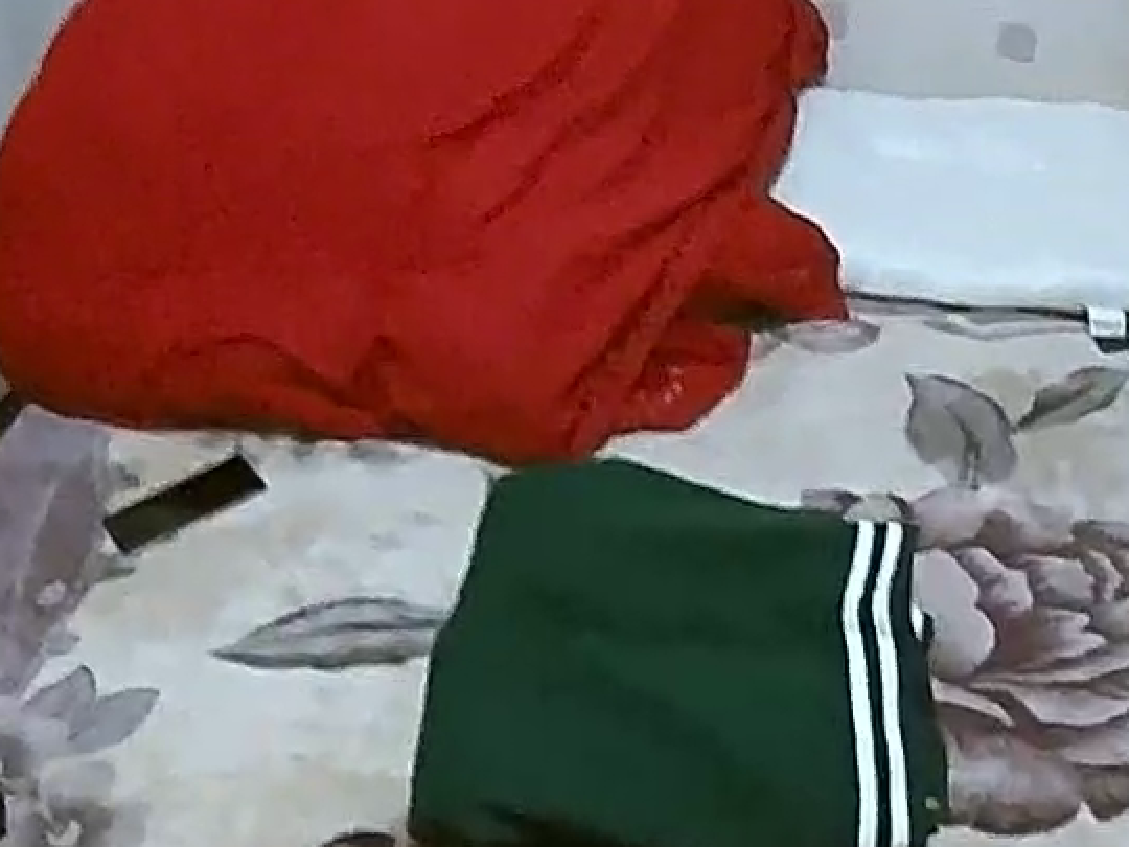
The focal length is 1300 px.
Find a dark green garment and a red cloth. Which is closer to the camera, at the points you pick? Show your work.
Dark green garment: pixel (674, 674), depth ≈ 74.9 cm
Red cloth: pixel (431, 164), depth ≈ 112.1 cm
Compare the depths: 74.9 < 112.1
Closer to the camera: dark green garment
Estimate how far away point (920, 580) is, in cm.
97.7
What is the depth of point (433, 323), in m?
1.092
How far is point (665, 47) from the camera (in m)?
1.217
